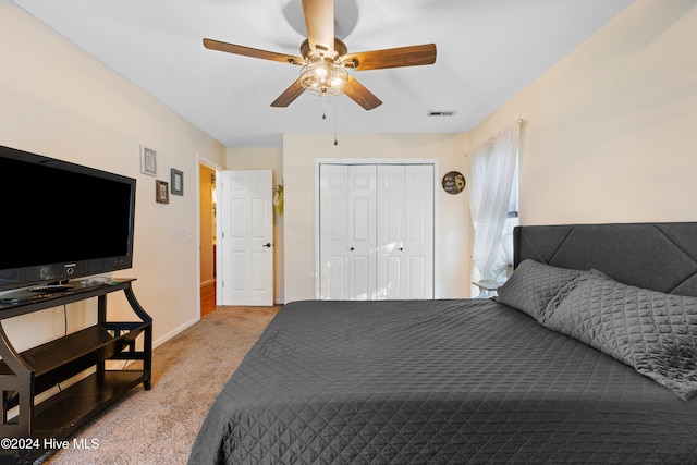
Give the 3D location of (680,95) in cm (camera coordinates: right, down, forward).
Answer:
(163, -67, 143)

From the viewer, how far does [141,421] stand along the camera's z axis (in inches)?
69.9

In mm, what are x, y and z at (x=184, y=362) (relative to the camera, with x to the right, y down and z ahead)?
(-1441, 1139, 2562)

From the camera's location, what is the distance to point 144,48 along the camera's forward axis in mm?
2072

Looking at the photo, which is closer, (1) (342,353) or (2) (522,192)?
(1) (342,353)

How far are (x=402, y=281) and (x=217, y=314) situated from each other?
2.56 m

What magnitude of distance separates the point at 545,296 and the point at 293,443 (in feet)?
5.16

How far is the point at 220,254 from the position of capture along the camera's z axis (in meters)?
4.37

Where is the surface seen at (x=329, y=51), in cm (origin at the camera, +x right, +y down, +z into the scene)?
(-11, -100, 162)

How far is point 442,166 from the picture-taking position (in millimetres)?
3918

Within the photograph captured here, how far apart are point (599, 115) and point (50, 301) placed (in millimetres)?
3379

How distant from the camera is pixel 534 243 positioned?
2338mm

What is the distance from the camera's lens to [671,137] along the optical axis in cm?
147

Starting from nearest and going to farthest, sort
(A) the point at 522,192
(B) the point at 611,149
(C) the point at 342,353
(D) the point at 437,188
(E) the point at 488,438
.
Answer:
(E) the point at 488,438
(C) the point at 342,353
(B) the point at 611,149
(A) the point at 522,192
(D) the point at 437,188

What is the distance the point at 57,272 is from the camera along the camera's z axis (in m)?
1.66

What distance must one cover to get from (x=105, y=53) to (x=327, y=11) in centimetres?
189

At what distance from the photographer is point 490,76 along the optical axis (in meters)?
2.45

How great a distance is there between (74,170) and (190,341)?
6.46 feet

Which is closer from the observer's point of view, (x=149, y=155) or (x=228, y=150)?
(x=149, y=155)

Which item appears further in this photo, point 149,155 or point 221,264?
point 221,264

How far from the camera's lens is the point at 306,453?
2.96 ft

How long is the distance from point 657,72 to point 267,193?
13.1 ft

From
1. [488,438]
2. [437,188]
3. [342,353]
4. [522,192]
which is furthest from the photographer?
[437,188]
